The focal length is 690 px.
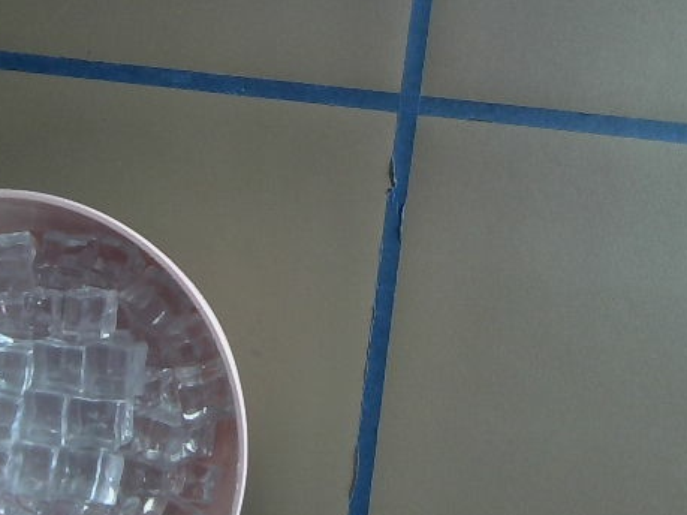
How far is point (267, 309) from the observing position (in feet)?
1.20

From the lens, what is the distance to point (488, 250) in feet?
1.19

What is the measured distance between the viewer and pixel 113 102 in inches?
14.34

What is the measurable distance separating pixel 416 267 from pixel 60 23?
0.23 meters

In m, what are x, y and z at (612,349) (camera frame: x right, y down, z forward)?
(0.138, 0.047, 0.364)

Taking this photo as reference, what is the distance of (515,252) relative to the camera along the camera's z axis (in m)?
0.36

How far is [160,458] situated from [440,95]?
226 millimetres

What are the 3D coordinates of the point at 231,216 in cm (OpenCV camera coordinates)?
(-6.0, -2.2, 36.5)

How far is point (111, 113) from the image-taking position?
364mm

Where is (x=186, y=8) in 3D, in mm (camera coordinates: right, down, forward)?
(-84, -133, 361)

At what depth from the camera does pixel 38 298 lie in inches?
12.47

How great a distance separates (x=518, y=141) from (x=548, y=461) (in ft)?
0.55

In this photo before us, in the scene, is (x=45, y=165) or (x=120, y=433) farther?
(x=45, y=165)

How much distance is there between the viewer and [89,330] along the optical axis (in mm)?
316

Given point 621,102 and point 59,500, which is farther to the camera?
point 621,102

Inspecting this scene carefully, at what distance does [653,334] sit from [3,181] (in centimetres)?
35.2

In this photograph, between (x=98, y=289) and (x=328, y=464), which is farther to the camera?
(x=328, y=464)

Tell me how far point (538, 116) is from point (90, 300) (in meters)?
0.24

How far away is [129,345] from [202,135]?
11.8 cm

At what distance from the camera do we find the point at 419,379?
36.6 centimetres

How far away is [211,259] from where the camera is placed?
36.6 cm
